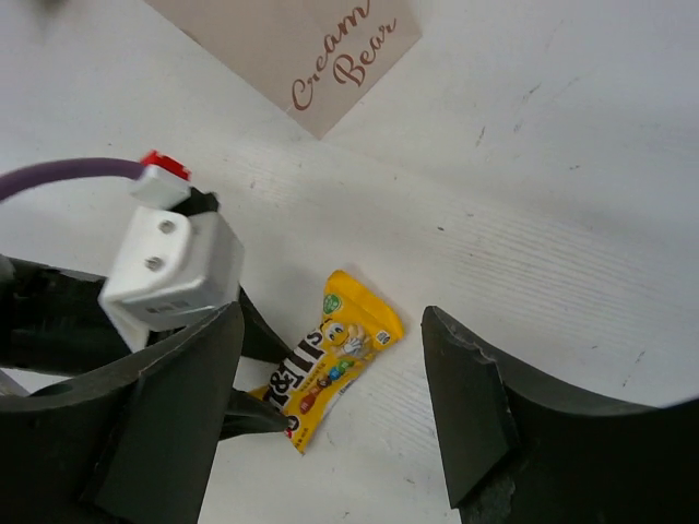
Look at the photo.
How far must I push the gripper forward so the fingertips line up with the paper bag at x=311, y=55?
202 millimetres

Determine the axial distance between the fingertips and the yellow packet.
72 millimetres

can u tell if the yellow packet is left or right of gripper
right

Would the tool's pointing direction hit within 9 millimetres of the paper bag?
nope

